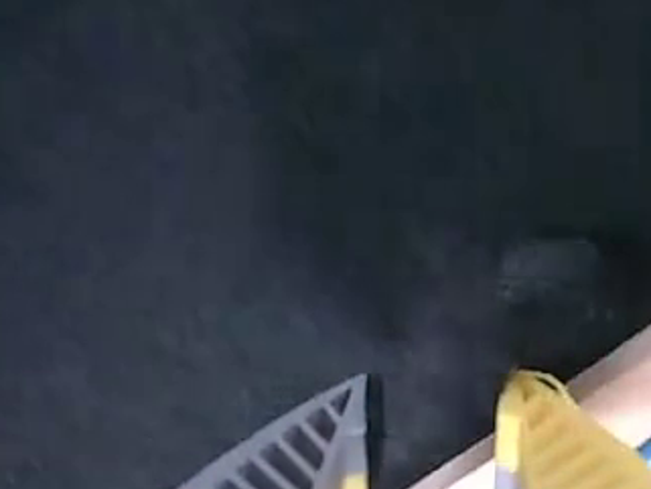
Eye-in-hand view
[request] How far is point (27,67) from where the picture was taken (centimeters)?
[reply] 12.0 centimetres
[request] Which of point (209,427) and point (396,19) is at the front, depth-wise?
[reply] point (396,19)
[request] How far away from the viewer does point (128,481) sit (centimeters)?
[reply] 13.5 centimetres
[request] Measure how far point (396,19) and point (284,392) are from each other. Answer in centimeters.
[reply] 5.1 centimetres
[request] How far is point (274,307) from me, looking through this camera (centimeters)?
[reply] 12.2 centimetres
